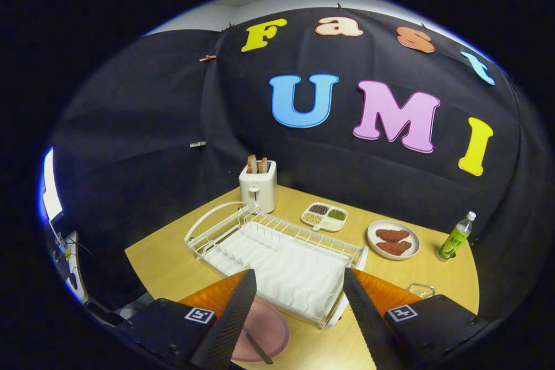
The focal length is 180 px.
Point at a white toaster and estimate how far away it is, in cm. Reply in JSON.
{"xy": [257, 184], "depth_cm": 56.2}
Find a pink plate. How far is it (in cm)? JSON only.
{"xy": [265, 322], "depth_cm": 26.0}
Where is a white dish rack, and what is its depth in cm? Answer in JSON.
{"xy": [299, 260], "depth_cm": 44.0}
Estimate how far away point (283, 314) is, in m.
0.294
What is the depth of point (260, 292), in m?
0.332
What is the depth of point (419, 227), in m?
0.623
